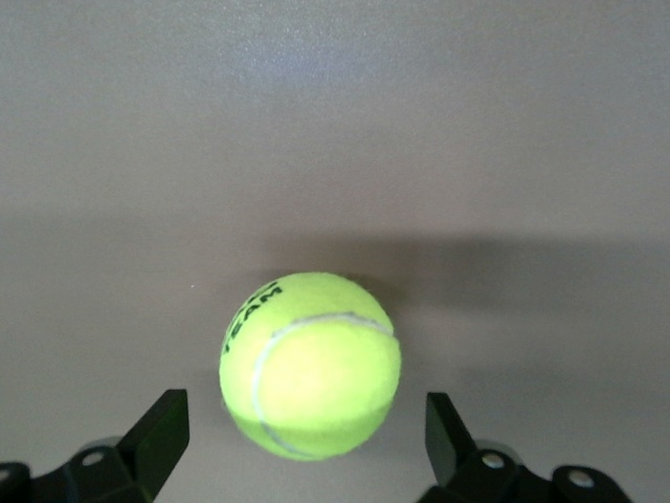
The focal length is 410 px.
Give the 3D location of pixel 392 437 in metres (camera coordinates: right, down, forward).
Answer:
(0.024, 0.080, 0.175)

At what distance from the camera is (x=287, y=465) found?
0.185 meters

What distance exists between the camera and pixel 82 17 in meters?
0.152

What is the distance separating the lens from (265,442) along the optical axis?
12.7cm

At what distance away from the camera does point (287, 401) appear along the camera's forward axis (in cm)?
11.9

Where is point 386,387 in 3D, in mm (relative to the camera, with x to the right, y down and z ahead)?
(16, 42, 128)

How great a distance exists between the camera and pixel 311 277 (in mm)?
137

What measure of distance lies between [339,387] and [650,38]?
5.79 inches

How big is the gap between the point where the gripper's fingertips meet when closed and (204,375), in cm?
5.2

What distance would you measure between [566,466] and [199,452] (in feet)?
0.517

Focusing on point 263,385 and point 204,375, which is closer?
point 263,385

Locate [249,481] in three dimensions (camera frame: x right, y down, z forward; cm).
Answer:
(-4.1, 10.7, 18.9)

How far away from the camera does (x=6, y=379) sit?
0.194m

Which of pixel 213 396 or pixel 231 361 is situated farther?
pixel 213 396

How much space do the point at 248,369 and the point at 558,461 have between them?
137mm

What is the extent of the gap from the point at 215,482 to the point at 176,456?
0.216 feet

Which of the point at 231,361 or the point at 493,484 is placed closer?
the point at 493,484

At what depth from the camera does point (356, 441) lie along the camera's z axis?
0.128 metres

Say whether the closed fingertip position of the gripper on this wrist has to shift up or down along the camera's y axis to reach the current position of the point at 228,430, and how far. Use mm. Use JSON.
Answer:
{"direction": "down", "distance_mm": 22}

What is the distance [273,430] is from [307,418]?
0.45 inches

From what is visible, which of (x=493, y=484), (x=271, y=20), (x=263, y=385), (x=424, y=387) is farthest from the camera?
(x=424, y=387)

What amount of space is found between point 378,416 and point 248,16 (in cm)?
14.5

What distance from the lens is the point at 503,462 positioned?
4.04 inches

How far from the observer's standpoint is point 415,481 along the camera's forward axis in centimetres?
17.8

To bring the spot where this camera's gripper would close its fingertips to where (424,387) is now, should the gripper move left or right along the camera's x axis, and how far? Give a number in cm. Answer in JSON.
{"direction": "right", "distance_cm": 4.7}

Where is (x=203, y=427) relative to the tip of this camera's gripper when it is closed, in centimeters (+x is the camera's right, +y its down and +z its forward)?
(-5.2, 2.1, 2.4)

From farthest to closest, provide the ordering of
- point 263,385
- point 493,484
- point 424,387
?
1. point 424,387
2. point 263,385
3. point 493,484
